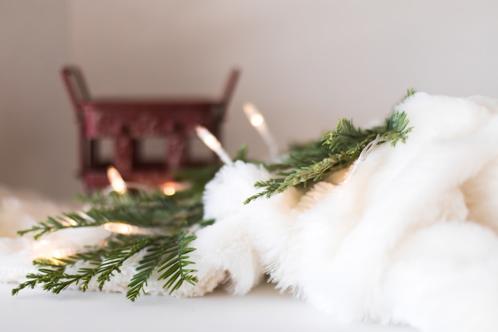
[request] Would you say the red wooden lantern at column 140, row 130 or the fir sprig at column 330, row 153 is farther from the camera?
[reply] The red wooden lantern
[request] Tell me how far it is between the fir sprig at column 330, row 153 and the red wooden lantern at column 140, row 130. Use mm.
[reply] Roughly 351 mm
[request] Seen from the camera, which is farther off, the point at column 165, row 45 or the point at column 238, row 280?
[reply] The point at column 165, row 45
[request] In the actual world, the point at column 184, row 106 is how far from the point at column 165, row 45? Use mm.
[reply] Roughly 313 mm
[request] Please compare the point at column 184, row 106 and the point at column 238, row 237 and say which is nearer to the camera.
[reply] The point at column 238, row 237
